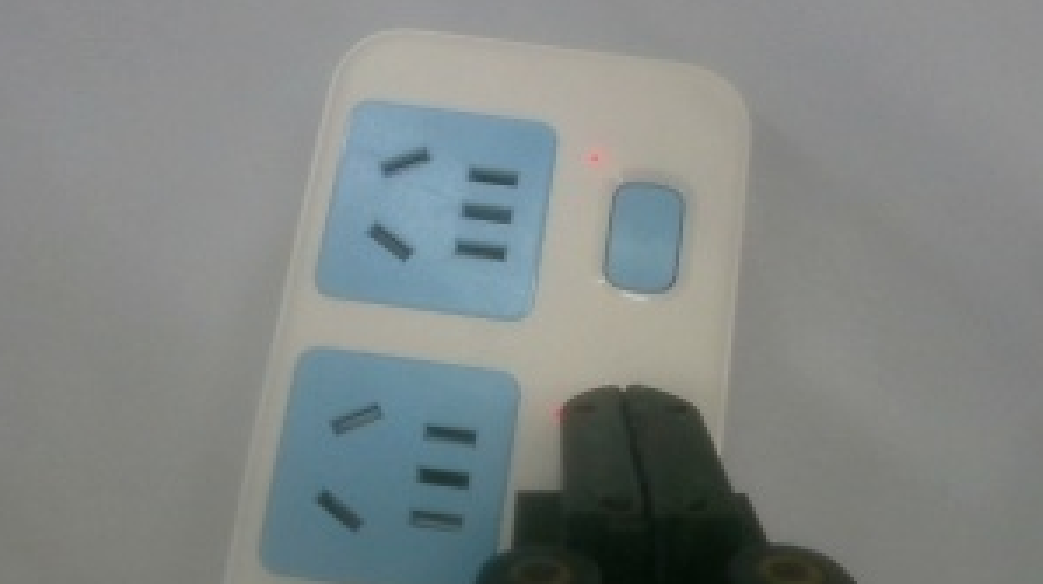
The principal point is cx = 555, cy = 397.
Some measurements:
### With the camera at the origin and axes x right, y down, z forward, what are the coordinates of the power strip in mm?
-6, -24, 121

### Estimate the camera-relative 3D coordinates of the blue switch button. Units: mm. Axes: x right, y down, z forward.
15, -28, 123

